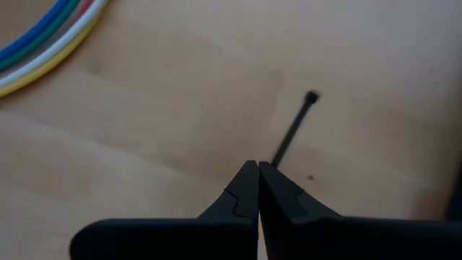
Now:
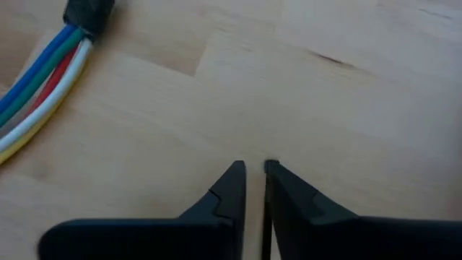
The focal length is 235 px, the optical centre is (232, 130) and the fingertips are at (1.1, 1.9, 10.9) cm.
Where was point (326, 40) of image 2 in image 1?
out of view
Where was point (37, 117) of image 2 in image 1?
[85, 21]
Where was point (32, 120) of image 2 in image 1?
[81, 24]
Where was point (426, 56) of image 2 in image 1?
out of view
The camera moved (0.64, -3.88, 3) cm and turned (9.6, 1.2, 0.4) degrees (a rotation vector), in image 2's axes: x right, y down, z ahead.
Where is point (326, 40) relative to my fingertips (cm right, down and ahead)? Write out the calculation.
Same point in image 1: out of view, so can't triangulate
Depth by eye ≈ 15.1 cm
Right of the camera = (x − centre x) × depth / focal length = (326 − 232) × 15.1 / 235 = 6.0 cm
Down from the camera = (y − centre y) × depth / focal length = (40 − 130) × 15.1 / 235 = -5.8 cm
From the fingertips = (right, down, depth) − fingertips = (6.0, -5.8, 15.1) − (1.1, 1.9, 10.9) = (4.9, -7.7, 4.2) cm
Between the fingers? no
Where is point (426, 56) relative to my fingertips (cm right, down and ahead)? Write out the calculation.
Same point in image 1: out of view, so can't triangulate
Depth by eye ≈ 14.9 cm
Right of the camera ≈ 12.5 cm
Down from the camera ≈ -4.7 cm
From the fingertips = (right, down, depth) − fingertips = (12.5, -4.7, 14.9) − (1.1, 1.9, 10.9) = (11.4, -6.6, 4.0) cm
Between the fingers? no
